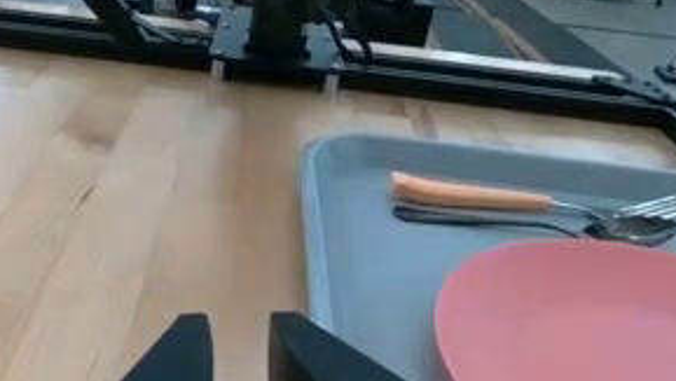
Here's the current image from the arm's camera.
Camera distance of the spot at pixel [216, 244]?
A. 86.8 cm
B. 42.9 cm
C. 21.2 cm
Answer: B
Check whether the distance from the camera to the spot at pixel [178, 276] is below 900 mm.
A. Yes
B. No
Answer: A
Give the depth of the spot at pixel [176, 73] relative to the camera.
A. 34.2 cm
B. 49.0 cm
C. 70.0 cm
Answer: C
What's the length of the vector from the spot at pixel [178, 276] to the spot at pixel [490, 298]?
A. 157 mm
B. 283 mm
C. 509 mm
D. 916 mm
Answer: A
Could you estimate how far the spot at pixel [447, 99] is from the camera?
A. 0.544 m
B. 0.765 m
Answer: B
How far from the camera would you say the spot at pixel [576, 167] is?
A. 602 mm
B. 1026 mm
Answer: A
